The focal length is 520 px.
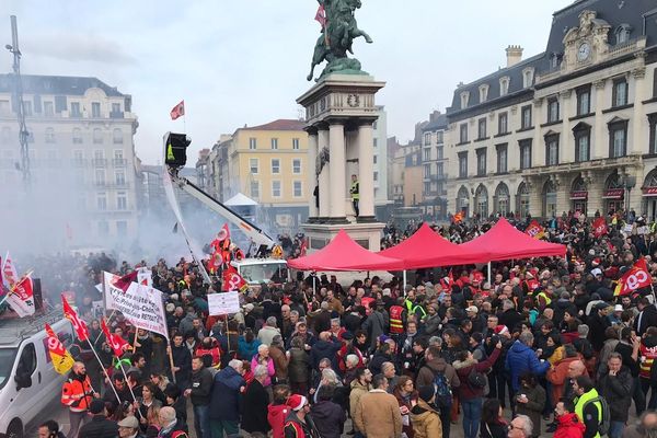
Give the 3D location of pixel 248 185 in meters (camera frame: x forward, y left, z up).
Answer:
(65.06, 9.99, 4.14)

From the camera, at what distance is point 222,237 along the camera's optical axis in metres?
15.6

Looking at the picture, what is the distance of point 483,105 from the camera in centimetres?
5556

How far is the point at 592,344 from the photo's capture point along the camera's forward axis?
8734 mm

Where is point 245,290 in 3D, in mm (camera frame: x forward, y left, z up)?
(13875, 2187, -1898)

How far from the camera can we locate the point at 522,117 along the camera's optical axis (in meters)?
50.5

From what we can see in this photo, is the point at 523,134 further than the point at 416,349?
Yes

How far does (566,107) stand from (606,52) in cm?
573

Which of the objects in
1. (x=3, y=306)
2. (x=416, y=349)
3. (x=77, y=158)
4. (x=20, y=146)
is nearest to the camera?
(x=416, y=349)

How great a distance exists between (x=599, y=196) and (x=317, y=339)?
39.3 metres

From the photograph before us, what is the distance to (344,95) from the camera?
723 inches

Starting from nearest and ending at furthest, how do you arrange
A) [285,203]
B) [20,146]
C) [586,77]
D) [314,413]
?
1. [314,413]
2. [20,146]
3. [586,77]
4. [285,203]

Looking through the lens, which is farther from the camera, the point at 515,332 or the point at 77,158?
the point at 77,158

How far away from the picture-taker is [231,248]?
648 inches

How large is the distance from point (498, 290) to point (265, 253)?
29.0 ft

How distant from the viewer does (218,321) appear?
34.6 feet

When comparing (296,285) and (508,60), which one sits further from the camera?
(508,60)

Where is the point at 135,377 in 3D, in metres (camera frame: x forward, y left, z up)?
(6.86, 2.53, -2.07)

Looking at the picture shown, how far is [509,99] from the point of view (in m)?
51.8

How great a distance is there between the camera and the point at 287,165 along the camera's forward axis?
216 feet

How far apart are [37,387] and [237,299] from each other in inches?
130

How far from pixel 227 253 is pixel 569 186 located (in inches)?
1488

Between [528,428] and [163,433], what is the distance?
11.9ft
